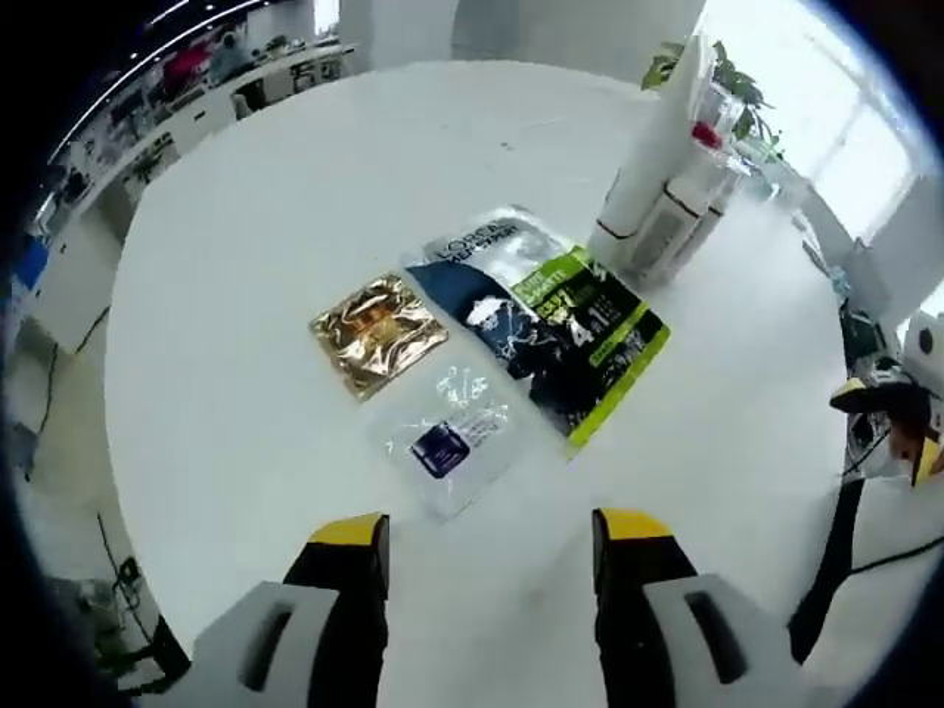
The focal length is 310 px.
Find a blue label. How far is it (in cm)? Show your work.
Pixel: (447, 440)
Opposite edges: (423, 466), (457, 432)
Apparent size = √((457 - 423)² + (466 - 432)²) = 48 px
Actual size ≈ 2.3 cm
Depth = focal length · actual size / apparent size = 310 · 2.3 / 48 = 14.9 cm
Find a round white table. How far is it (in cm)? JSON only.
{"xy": [264, 220], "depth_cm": 19.5}
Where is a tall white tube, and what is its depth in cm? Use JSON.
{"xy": [661, 140], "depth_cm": 11.3}
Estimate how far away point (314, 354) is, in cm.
15.7
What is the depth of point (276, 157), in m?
0.24
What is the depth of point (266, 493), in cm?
12.2
